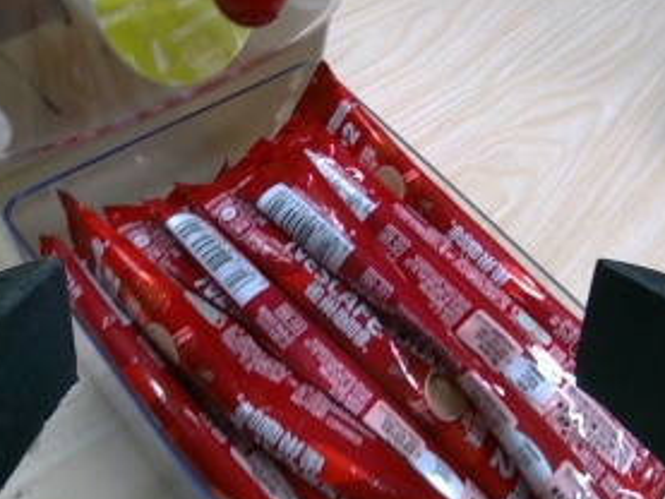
Q1. How far back from the lens is the point at 553,229?
A1. ~28.0 centimetres

Q2. Which is nearer to us in this shot, the tray at pixel 42,200 or the point at 188,205?
A2. the tray at pixel 42,200

Q3. How far is the tray at pixel 42,200 away from the point at 234,279?
A3. ~5.7 centimetres

Q4. Give the depth of the point at 339,313 relative to the camera.
A4. ~15.3 centimetres

Q5. What distance is the point at 397,423 from the camera at?
A5. ~14.1 centimetres

Q6. State how much farther from the camera the point at 234,279 is than the point at 296,404.
A6. ~2.0 centimetres

